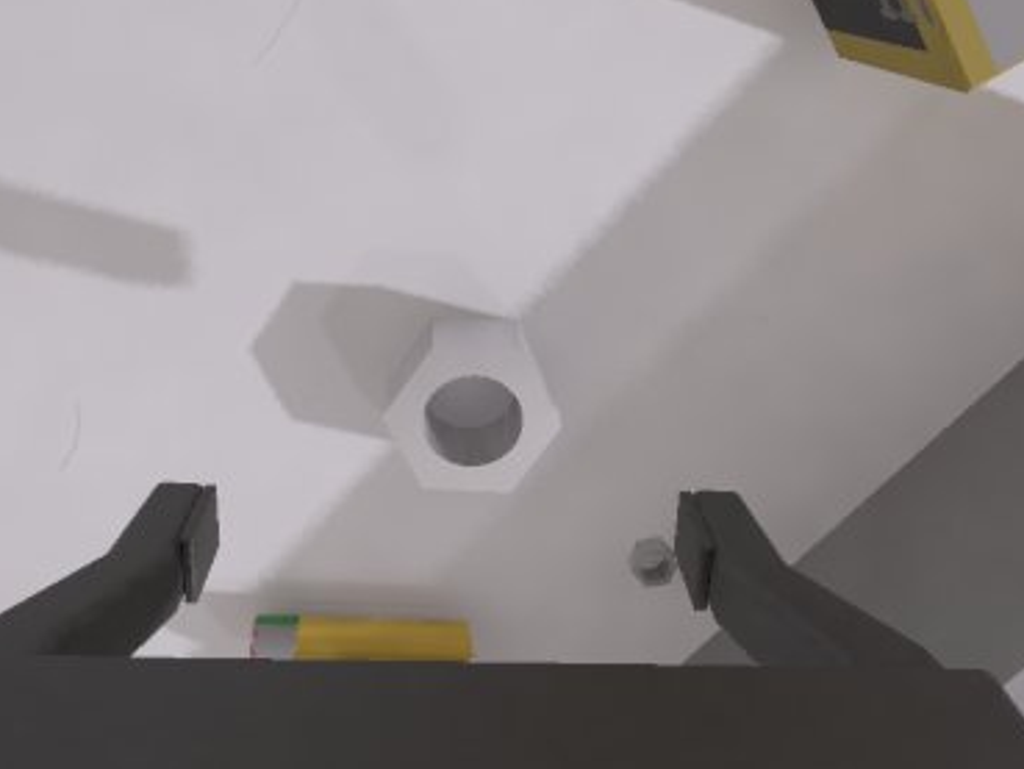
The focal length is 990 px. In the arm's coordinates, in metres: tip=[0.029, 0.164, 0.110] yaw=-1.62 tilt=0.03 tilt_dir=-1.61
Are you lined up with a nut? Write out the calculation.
Nut: at (484, 445)
Going straight down, the gripper lands at: (441, 375)
Gap right in the picture ≈ 0.009 m
Gap up in the picture ≈ -0.013 m
Picture right, in the arm's axes = (cos(yaw), sin(yaw)) = (cos(-1.62), sin(-1.62)) = (-0.049, -0.999)
Picture up, in the arm's axes = (-sin(yaw), cos(yaw)) = (0.999, -0.049)
Move = gap right * picture right + gap up * picture up = 0.009 * (-0.049, -0.999) + (-0.013) * (0.999, -0.049) = (-0.013, -0.008) m
New position = tip + move = (0.029, 0.164) + (-0.013, -0.008) = (0.016, 0.156) m
Length of the move = sqrt((-0.013)^2 + (-0.008)^2) = 0.015 m
Lined up (within 0.02 m)? 0.015 < 0.02, so yes
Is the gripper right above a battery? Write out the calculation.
Battery: at (359, 639)
Going straight down, the gripper lands at: (441, 375)
Gap right in the picture ≈ -0.018 m
Gap up in the picture ≈ -0.060 m
Picture right, in the arm's axes = (cos(yaw), sin(yaw)) = (cos(-1.62), sin(-1.62)) = (-0.049, -0.999)
Picture up, in the arm's axes = (-sin(yaw), cos(yaw)) = (0.999, -0.049)
Move = gap right * picture right + gap up * picture up = -0.018 * (-0.049, -0.999) + (-0.060) * (0.999, -0.049) = (-0.059, 0.021) m
New position = tip + move = (0.029, 0.164) + (-0.059, 0.021) = (-0.030, 0.185) m
Length of the move = sqrt((-0.059)^2 + 0.021^2) = 0.063 m
Lined up (within 0.02 m)? 0.063 >= 0.02, so no
